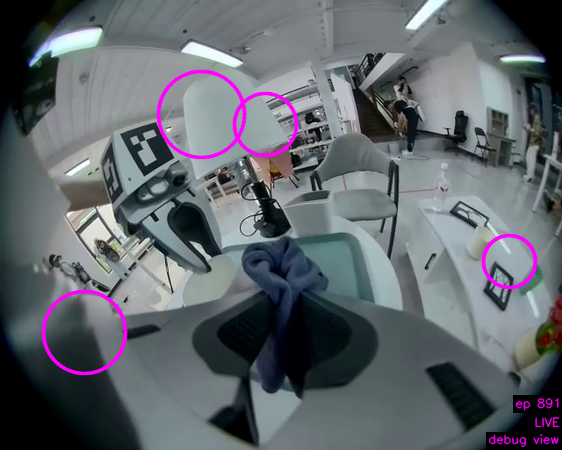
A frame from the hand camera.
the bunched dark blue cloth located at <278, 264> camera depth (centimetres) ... 10.8
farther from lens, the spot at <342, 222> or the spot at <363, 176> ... spot at <363, 176>
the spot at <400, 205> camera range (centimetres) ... 119.9
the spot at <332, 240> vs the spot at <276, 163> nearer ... spot at <332, 240>
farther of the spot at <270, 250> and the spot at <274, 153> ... spot at <274, 153>
